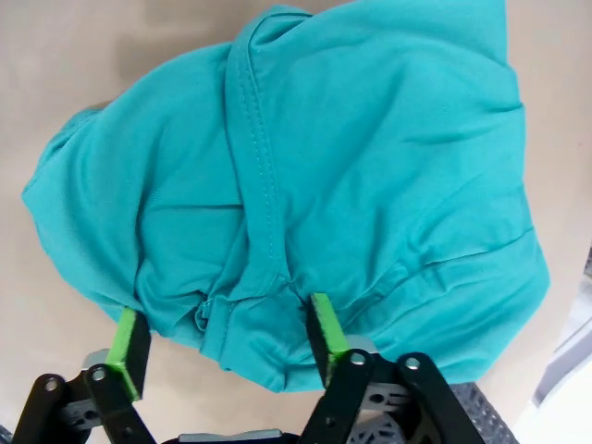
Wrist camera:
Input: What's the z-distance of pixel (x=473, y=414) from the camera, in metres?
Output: 0.229 m
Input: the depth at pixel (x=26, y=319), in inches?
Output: 5.7 in
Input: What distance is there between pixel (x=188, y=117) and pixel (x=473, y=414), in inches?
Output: 11.8 in
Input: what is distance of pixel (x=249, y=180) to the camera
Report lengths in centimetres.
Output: 11.2 cm
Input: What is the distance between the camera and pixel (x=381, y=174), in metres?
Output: 0.117 m
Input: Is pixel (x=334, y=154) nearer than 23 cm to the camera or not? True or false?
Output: True
